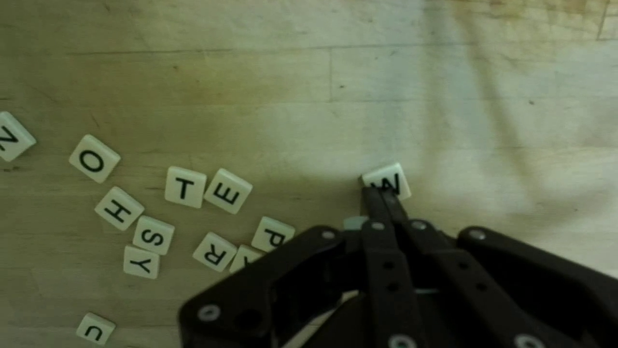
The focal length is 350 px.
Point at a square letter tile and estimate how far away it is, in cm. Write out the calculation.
Position in the image: (228, 191)
Endpoints: (211, 182), (244, 201)
Apparent size = sqrt((244 - 211)**2 + (201 - 182)**2) = 38 px
True size ~ 1.9 cm
Distance from the camera = focal length * true size / apparent size = 350 * 1.9 / 38 = 17.5 cm
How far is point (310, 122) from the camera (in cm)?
16.4
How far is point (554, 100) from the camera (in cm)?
15.5
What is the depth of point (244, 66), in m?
0.155
